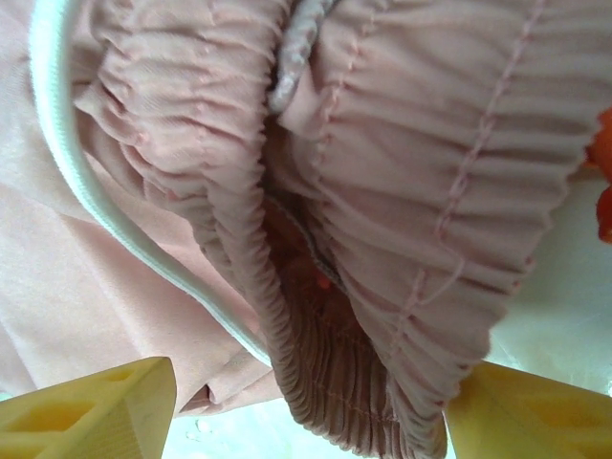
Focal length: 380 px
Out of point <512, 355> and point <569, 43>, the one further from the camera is point <512, 355>.
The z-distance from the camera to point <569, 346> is 107 millimeters.
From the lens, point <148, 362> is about 84 millimeters away.
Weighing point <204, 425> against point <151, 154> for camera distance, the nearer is point <151, 154>.
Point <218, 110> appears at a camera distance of 68 millimeters.
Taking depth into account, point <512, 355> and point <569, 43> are 92 millimeters apart.
